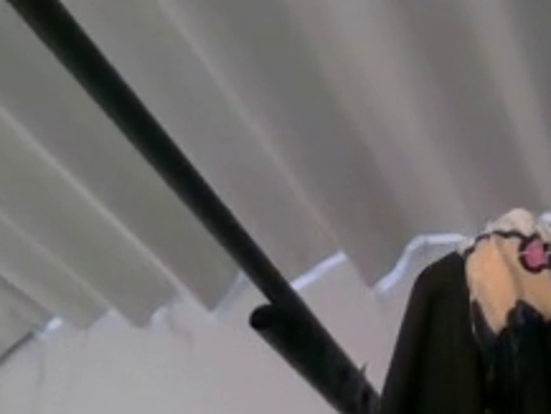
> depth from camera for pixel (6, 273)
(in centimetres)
175.7 cm
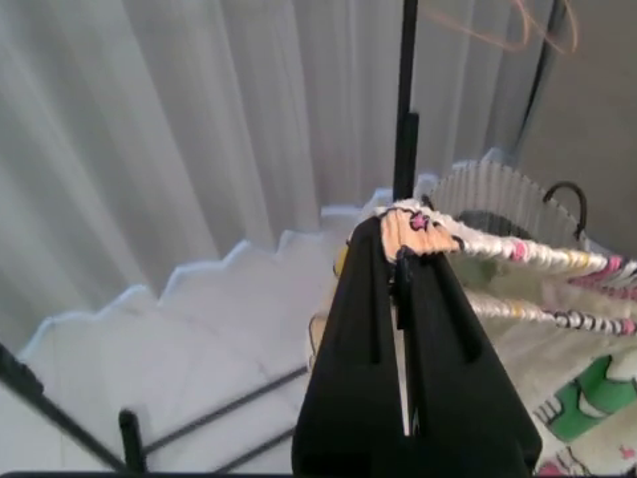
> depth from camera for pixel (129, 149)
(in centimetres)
119.7 cm
